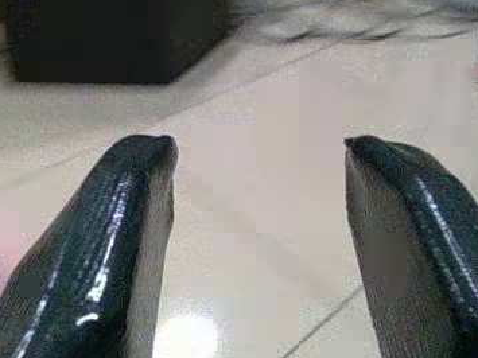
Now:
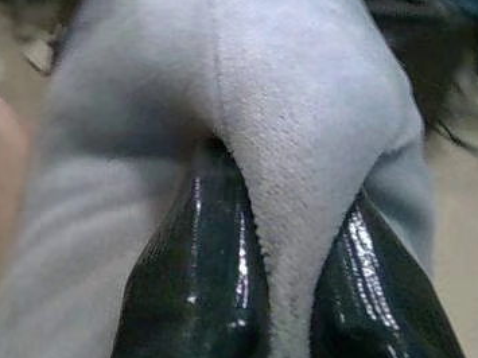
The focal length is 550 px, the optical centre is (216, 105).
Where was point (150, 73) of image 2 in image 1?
out of view
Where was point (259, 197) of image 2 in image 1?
out of view
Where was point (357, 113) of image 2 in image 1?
out of view
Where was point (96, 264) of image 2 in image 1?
out of view
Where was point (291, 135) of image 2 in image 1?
out of view
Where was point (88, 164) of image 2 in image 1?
out of view
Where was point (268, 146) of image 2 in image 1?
out of view
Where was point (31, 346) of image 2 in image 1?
out of view
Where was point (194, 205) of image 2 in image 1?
on the gripper
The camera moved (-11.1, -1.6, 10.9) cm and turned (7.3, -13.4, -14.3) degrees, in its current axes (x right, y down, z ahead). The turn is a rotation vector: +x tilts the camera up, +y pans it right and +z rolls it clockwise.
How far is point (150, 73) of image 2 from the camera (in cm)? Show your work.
Same point in image 1: out of view, so can't triangulate
Depth by eye ≈ 11.1 cm
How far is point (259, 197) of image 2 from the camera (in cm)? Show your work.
Same point in image 1: out of view, so can't triangulate
Depth by eye ≈ 6.7 cm
